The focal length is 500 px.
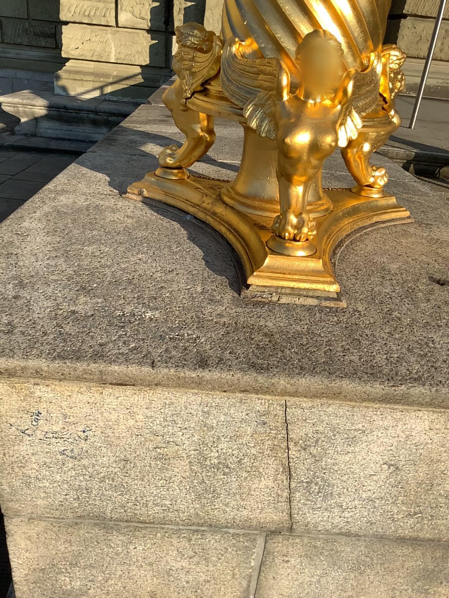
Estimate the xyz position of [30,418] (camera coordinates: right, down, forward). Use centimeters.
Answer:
(-40, 26, 102)

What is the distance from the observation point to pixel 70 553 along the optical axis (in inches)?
47.6

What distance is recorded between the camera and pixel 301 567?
4.00 ft

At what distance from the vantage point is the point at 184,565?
3.97ft

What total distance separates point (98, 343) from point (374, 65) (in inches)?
39.3

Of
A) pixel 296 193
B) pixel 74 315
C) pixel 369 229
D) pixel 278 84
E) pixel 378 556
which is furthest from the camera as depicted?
pixel 369 229

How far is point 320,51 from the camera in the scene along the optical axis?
0.92 meters

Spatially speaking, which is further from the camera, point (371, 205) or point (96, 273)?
point (371, 205)

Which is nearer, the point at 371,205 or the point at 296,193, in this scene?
the point at 296,193

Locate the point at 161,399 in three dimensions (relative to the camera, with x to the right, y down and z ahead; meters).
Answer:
(-0.12, 0.21, 0.99)

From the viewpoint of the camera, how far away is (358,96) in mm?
1109

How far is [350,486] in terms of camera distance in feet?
3.61

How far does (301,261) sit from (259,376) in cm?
32

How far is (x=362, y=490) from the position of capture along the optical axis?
111 cm

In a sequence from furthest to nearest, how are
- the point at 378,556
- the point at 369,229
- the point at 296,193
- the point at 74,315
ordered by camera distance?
1. the point at 369,229
2. the point at 378,556
3. the point at 296,193
4. the point at 74,315

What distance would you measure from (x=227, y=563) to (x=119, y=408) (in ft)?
1.71

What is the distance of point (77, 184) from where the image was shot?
1599mm

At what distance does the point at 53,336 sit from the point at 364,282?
68 cm

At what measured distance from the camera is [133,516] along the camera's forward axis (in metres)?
1.14

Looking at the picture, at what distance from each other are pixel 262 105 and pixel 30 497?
101 centimetres

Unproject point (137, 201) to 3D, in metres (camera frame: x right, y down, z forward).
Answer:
(-0.26, -0.28, 1.50)

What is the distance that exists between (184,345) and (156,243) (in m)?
0.44

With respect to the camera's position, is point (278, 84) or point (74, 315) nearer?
point (74, 315)
